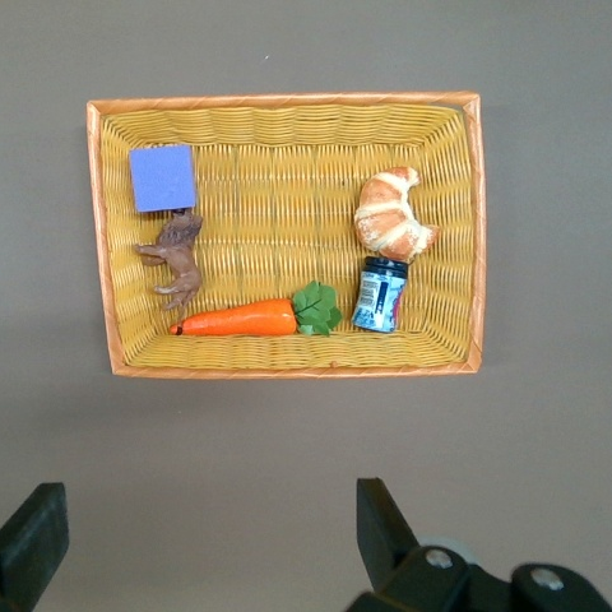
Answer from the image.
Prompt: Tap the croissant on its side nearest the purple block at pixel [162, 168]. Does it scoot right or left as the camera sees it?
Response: right

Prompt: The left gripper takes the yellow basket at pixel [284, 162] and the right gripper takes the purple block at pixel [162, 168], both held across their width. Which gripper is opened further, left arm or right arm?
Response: left arm

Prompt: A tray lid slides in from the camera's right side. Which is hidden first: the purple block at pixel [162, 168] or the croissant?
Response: the croissant

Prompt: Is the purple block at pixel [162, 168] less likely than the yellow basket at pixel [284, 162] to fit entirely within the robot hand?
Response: no

